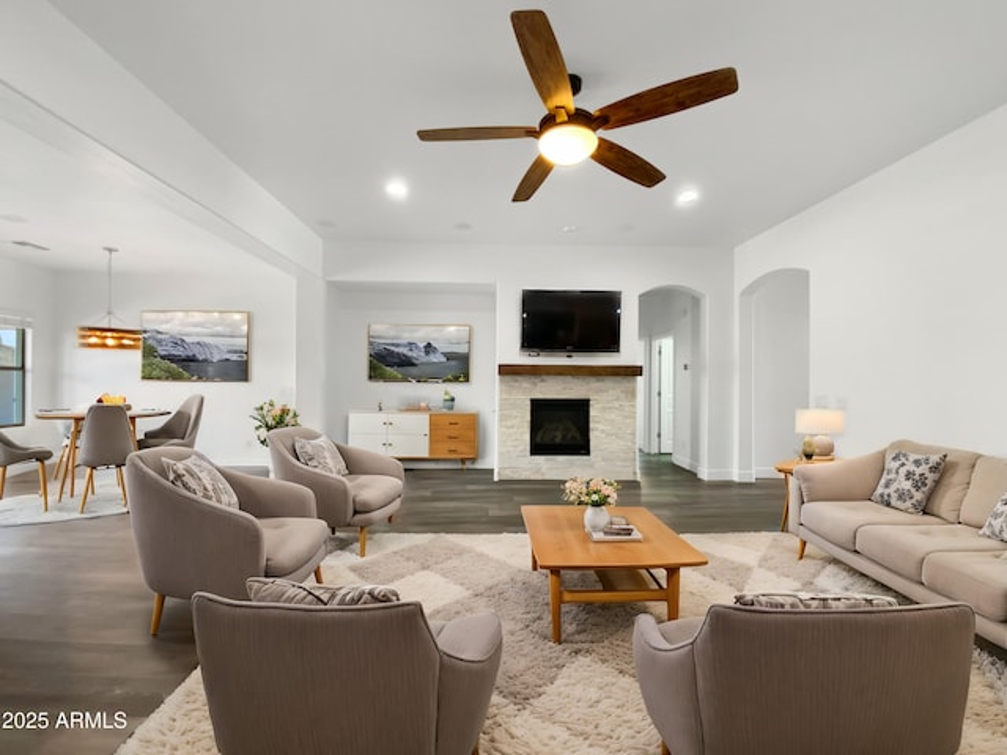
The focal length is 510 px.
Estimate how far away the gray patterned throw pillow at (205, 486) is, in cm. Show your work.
Endpoints: (162, 460), (238, 497)
True span: about 44.5 cm
Span in pixels = sqrt((238 - 162)^2 + (497 - 460)^2) = 85 px
Depth = focal length * true span / span in pixels = 510 * 44.5 / 85 = 267.0 cm
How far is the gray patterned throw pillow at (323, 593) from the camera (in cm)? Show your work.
Endpoints: (246, 589), (400, 599)
True span: about 39.9 cm
Span in pixels = sqrt((400 - 246)^2 + (599 - 589)^2) = 154 px
Depth = focal length * true span / span in pixels = 510 * 39.9 / 154 = 132.1 cm
